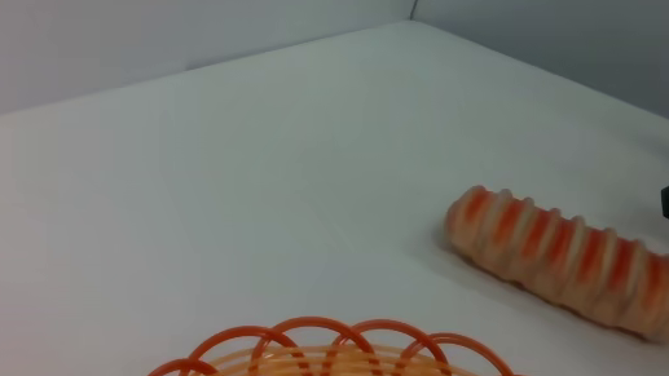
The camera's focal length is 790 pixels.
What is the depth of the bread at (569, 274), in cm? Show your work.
Physical size ≈ 4.6 cm
Endpoints: (558, 304), (589, 228)
Apparent size = √((589 - 558)² + (304 - 228)²) = 82 px
Distance from the camera = focal length × physical size / apparent size = 790 × 4.6 / 82 = 44.3 cm
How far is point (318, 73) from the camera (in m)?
0.679
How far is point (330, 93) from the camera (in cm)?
64.1
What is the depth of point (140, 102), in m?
0.546
